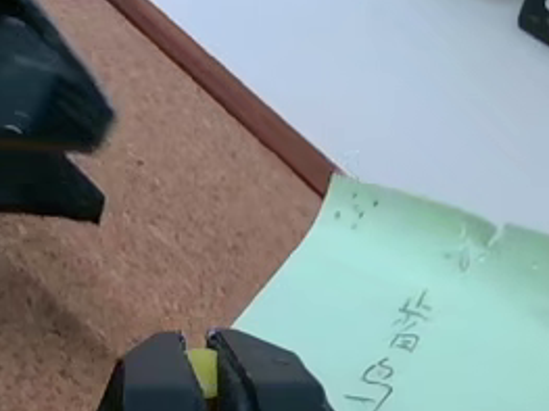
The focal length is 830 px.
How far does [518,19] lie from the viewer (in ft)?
1.733

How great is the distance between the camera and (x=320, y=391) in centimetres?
8.0

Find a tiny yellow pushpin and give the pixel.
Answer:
(201, 368)

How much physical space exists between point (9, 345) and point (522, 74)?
370 mm

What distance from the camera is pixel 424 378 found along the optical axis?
161 mm

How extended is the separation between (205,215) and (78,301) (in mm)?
61

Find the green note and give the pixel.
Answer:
(458, 372)

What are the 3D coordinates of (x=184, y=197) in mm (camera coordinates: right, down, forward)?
(-28, -2, 259)

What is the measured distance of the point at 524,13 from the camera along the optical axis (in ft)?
1.715

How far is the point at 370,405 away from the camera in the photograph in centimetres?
15.4

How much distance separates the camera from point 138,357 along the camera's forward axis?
0.282 feet

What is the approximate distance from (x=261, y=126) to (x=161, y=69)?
46 mm

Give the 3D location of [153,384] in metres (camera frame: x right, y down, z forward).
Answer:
(-0.012, 0.017, 0.078)

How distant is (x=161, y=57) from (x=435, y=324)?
7.60 inches

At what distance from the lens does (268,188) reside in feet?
0.919

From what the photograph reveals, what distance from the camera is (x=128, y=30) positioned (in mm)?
336
